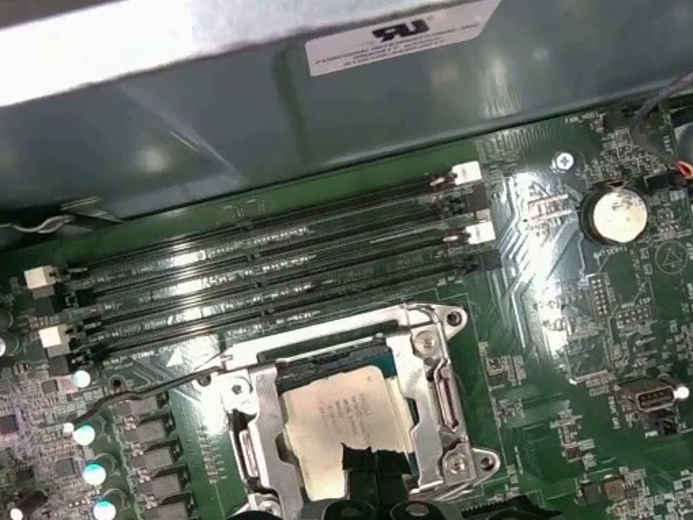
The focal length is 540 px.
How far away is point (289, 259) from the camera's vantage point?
196 mm

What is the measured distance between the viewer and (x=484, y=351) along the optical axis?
0.659ft

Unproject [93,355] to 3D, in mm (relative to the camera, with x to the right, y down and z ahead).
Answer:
(-89, 34, 187)

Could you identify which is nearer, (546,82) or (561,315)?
(546,82)

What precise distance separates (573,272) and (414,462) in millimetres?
91

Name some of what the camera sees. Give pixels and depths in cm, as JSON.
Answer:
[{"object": "green motherboard", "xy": [561, 343], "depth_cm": 20.2}, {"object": "cpu", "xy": [331, 410], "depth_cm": 19.1}]

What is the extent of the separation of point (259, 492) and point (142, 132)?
0.467 feet

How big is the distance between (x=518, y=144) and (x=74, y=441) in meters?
0.20

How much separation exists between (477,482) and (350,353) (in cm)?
6.8

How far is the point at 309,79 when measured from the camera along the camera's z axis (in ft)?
0.31

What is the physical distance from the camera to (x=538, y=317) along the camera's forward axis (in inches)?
7.92

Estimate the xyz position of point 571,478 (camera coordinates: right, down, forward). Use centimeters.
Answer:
(8.5, 8.3, 20.3)

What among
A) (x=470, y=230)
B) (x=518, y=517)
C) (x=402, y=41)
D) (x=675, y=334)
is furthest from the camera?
(x=675, y=334)

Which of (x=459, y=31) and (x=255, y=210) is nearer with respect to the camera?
(x=459, y=31)

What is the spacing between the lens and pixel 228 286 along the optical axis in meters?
0.20

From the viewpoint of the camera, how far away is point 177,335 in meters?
0.20

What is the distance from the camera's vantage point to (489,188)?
0.20m

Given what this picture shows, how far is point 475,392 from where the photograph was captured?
0.20 metres
